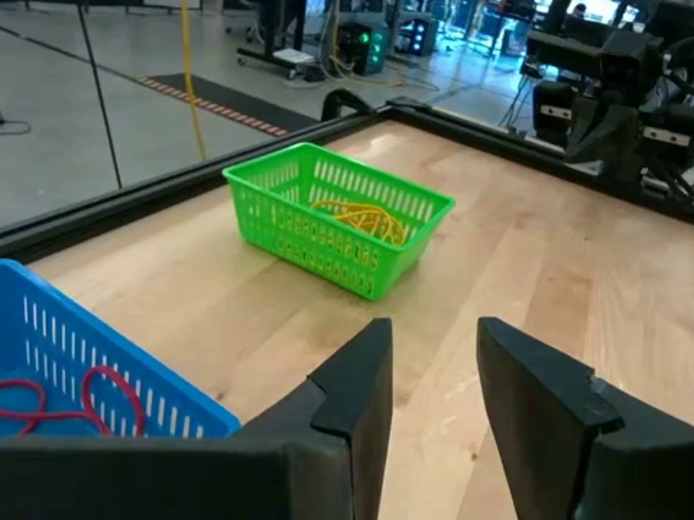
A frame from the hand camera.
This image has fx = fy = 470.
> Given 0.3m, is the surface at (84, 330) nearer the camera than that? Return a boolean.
true
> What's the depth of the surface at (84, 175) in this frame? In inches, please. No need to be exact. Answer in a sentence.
From the lens, the surface at (84, 175) is about 85in away.
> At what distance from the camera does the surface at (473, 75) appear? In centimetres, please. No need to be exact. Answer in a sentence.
The surface at (473, 75) is at a depth of 453cm.
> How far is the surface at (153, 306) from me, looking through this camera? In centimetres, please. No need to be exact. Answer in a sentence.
The surface at (153, 306) appears at a camera distance of 30cm.
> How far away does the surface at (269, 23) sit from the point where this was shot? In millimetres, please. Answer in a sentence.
The camera sees the surface at (269, 23) at a depth of 4383mm.
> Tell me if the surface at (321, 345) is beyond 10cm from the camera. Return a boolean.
true
